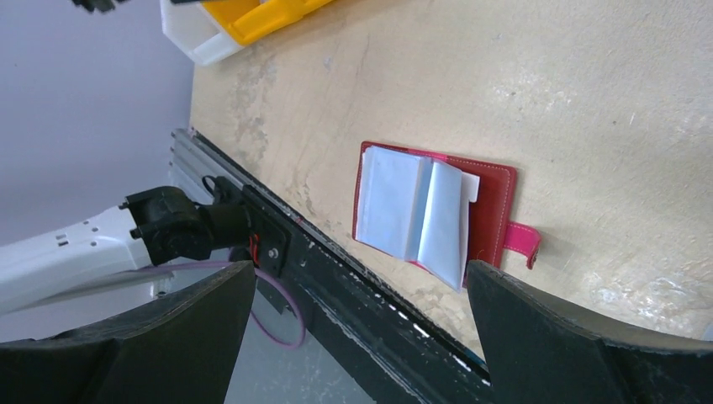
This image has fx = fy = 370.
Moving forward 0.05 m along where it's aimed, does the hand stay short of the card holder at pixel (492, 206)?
Yes

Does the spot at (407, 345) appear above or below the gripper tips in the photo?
Below

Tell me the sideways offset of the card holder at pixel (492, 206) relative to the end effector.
0.100 m to the right

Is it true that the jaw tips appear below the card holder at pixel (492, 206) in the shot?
Yes

